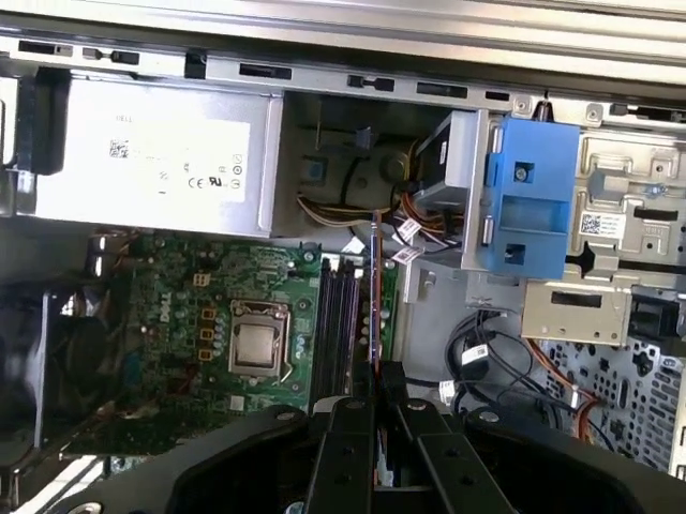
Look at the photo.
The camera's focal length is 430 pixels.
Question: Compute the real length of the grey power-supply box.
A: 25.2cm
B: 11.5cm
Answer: B: 11.5cm

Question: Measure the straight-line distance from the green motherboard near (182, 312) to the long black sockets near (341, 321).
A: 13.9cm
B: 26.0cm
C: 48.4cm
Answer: A: 13.9cm

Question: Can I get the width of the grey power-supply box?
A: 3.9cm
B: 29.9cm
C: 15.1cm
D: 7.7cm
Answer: D: 7.7cm

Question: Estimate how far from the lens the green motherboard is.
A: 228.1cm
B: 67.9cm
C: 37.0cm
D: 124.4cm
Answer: C: 37.0cm

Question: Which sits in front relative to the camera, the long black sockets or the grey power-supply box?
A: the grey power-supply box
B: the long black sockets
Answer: A: the grey power-supply box

